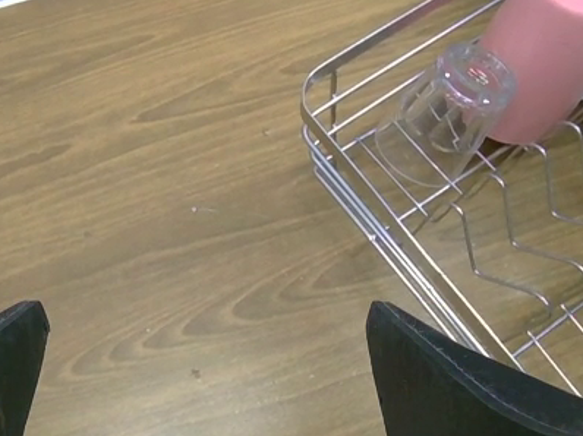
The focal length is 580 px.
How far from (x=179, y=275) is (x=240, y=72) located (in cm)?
17.2

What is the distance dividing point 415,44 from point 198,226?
229 millimetres

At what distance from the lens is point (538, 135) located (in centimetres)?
40.1

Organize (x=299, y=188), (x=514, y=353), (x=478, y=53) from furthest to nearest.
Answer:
1. (x=299, y=188)
2. (x=514, y=353)
3. (x=478, y=53)

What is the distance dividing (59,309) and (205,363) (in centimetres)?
10.8

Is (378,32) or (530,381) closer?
(530,381)

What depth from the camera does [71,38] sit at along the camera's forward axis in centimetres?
45.9

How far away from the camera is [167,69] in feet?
1.484

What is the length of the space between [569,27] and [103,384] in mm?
343

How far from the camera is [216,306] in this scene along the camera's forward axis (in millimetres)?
383

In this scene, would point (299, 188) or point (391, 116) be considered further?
point (299, 188)

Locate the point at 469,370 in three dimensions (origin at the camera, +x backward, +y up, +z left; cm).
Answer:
(-10.0, -2.6, -3.0)

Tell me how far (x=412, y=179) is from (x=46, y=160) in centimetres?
26.5

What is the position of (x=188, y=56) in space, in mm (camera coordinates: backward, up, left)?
(-458, 129, 83)

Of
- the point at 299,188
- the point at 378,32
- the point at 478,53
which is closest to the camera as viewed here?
the point at 378,32

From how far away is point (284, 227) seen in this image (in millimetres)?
408

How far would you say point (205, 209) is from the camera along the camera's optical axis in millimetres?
409

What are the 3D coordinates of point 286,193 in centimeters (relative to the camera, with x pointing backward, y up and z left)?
(-41.8, 1.7, 0.5)

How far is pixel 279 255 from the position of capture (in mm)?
400

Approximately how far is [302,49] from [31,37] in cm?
22.2

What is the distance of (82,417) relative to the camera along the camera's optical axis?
0.350 metres

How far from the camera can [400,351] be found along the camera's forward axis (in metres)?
0.126

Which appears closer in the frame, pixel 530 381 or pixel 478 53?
pixel 530 381
